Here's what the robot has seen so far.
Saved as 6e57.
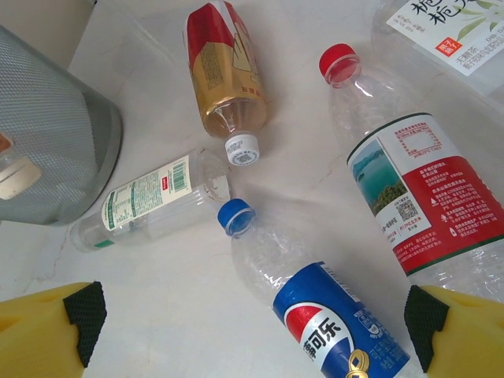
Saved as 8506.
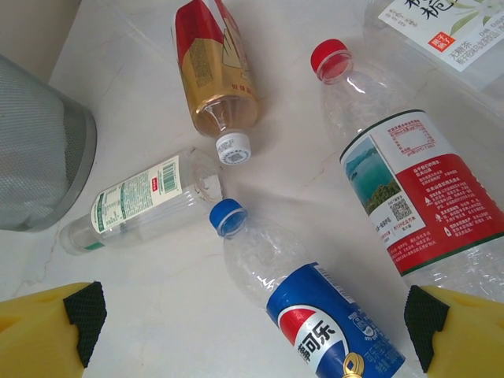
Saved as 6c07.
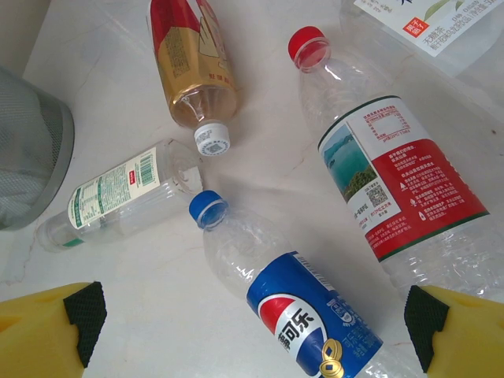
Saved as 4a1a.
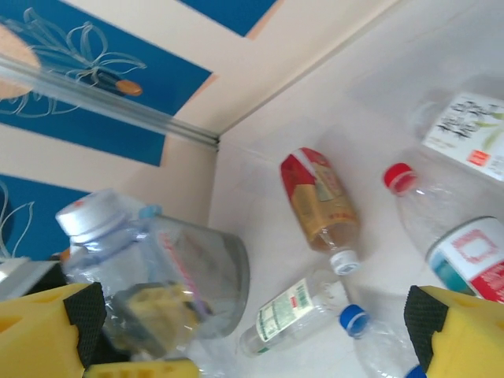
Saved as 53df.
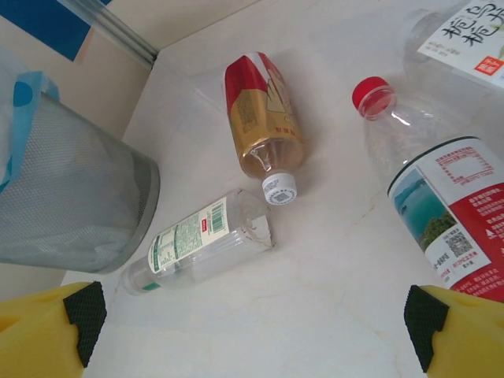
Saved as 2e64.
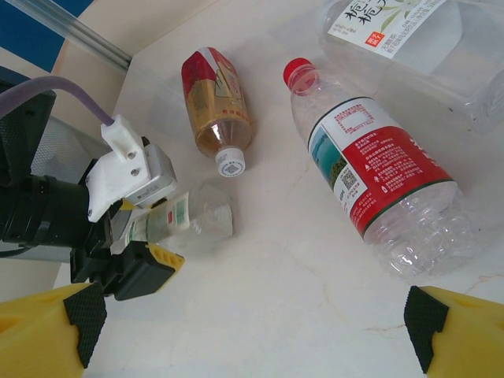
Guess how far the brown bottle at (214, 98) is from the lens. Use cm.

34.5 cm

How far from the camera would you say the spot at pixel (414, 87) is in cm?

21.9 cm

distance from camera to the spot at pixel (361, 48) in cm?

24.9 cm

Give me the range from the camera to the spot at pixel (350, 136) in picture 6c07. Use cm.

19.8 cm

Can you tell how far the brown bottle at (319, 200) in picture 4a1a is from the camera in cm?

38.6 cm

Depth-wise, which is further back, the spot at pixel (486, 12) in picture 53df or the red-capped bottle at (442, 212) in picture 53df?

the spot at pixel (486, 12) in picture 53df

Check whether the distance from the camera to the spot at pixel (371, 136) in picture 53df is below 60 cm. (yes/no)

yes

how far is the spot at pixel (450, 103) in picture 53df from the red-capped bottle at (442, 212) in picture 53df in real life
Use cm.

12.8 cm

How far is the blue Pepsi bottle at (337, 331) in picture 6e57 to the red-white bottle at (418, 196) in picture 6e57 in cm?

9.3 cm

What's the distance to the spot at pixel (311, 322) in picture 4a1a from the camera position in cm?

36.8 cm

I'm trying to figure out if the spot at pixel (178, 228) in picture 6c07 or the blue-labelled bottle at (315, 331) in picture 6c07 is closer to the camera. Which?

the blue-labelled bottle at (315, 331) in picture 6c07

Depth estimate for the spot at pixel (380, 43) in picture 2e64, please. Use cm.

23.6 cm

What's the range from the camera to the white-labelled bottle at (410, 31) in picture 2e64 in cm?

22.2 cm

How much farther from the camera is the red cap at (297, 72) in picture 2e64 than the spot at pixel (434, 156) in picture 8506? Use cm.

11.4 cm

